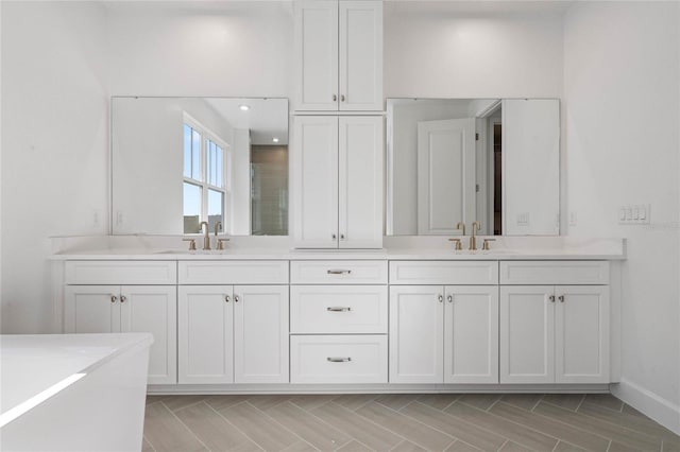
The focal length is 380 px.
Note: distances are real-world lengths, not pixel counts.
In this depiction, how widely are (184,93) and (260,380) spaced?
2.06m

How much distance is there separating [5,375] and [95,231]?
147 cm

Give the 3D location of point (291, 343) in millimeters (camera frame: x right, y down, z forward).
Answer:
(-279, 677, 2193)

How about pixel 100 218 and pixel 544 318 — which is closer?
pixel 544 318

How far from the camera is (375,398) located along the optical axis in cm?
223

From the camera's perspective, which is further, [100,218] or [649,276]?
[100,218]

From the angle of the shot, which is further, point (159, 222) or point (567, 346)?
point (159, 222)

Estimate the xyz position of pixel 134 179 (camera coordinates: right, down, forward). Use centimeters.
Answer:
(-149, -33, 275)

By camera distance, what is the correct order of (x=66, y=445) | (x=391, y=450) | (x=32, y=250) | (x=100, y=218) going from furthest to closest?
(x=100, y=218) → (x=32, y=250) → (x=391, y=450) → (x=66, y=445)

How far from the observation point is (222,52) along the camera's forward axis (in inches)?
109

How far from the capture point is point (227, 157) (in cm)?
278

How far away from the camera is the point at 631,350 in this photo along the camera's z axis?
7.04ft

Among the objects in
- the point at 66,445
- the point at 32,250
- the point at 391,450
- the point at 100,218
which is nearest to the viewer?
the point at 66,445

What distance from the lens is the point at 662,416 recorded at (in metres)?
1.94

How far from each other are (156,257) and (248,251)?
0.54 meters

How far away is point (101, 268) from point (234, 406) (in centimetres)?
110

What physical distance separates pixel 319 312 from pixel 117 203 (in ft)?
5.63

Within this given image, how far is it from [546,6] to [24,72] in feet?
10.9

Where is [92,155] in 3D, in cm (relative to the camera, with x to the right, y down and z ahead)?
(-168, -48, 259)

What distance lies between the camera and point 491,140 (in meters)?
2.76

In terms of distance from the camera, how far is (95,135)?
262cm

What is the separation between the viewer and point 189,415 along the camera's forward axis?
6.73 ft

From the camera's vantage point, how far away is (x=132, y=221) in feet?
9.00
